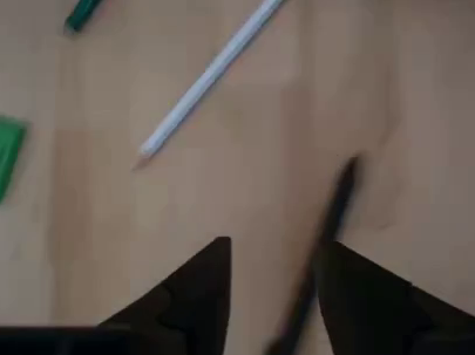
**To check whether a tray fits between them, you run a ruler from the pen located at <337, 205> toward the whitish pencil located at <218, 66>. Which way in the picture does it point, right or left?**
left

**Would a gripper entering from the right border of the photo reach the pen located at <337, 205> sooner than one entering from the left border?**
yes

